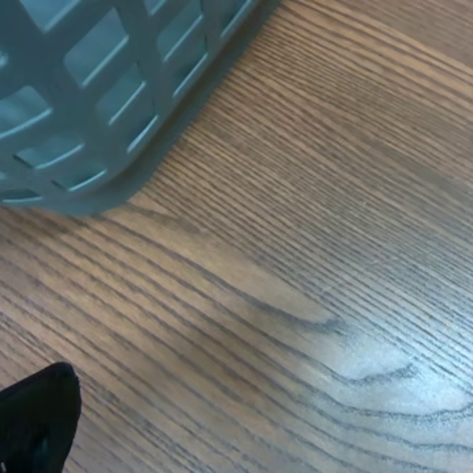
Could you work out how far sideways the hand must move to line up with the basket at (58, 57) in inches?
left by 2.5 inches

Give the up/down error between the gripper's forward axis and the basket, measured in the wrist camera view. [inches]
up by 2.6 inches

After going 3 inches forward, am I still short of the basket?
no

